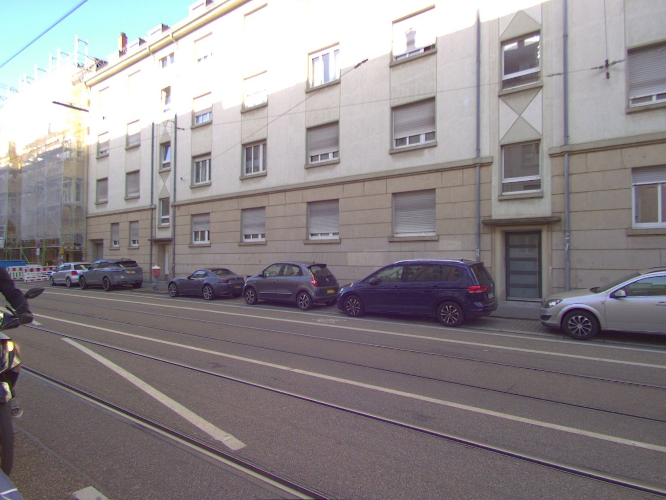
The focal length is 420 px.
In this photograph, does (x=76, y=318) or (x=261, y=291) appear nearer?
(x=76, y=318)

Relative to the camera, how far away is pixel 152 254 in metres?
24.8

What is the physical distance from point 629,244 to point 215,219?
17324 mm

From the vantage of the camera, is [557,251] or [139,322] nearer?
[139,322]

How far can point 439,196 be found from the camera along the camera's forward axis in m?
14.8

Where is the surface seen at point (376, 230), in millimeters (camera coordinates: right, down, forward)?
(1661, -744, 16190)

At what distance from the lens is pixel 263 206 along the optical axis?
64.4 ft

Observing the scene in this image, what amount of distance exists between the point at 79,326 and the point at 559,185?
13.4 meters

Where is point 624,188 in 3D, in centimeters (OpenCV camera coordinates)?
(795, -165, 1195)

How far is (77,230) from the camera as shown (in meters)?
29.5

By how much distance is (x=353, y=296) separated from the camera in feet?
40.8

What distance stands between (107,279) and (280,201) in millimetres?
9829

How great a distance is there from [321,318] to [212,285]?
6192mm

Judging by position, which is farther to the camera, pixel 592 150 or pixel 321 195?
pixel 321 195

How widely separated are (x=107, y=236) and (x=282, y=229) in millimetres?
16295

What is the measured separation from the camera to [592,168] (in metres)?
12.3

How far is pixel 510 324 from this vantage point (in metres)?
10.7

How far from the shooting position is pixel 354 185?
55.1 ft

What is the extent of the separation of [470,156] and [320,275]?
6361 millimetres

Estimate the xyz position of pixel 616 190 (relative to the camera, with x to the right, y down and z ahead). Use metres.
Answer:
(7.79, -1.60, 12.03)

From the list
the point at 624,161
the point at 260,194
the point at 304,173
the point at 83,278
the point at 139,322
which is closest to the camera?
the point at 139,322

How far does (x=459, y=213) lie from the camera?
14.4 metres

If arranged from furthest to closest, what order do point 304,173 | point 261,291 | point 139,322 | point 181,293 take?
point 304,173 > point 181,293 > point 261,291 > point 139,322
